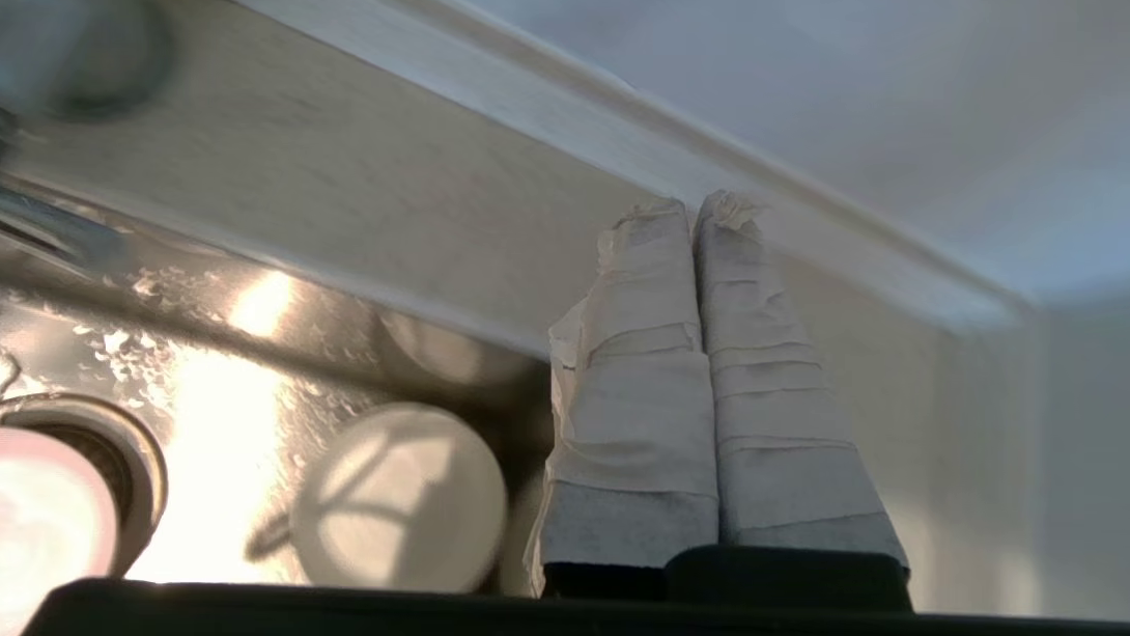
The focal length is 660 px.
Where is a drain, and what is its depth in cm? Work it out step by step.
Position in the image: (78, 419)
Opposite edges: (27, 397), (155, 525)
Apparent size = √((155 - 27)² + (525 - 397)²) = 181 px
Actual size ≈ 9.8 cm
Depth = focal length · actual size / apparent size = 660 · 9.8 / 181 = 35.7 cm
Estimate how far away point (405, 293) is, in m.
0.243
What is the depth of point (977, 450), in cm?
33.6
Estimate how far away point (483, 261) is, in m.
0.255
